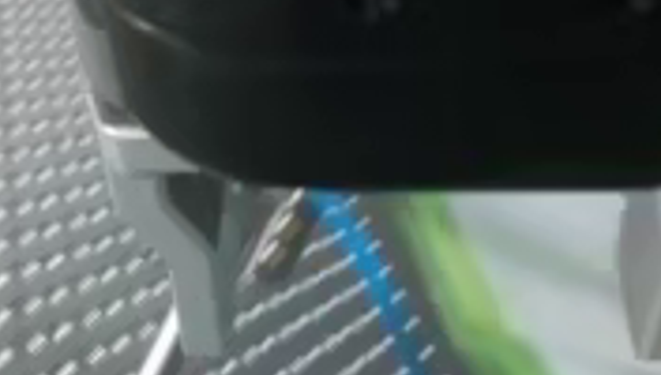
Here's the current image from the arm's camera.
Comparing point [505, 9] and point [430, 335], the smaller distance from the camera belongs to point [505, 9].
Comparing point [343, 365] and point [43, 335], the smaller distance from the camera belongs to point [43, 335].
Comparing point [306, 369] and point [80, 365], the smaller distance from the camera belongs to point [80, 365].
